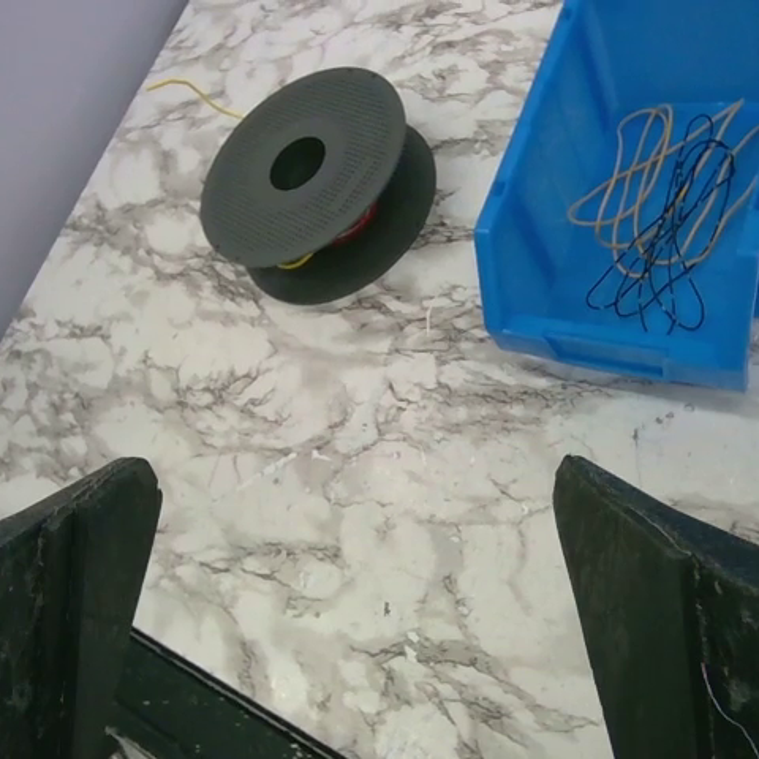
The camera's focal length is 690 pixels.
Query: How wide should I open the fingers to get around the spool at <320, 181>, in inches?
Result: Around 7.0 in.
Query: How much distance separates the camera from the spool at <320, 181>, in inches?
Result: Around 21.6 in.
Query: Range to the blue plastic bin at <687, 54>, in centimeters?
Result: Around 45.8 cm.
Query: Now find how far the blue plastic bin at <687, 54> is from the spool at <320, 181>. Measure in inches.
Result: Around 10.9 in.
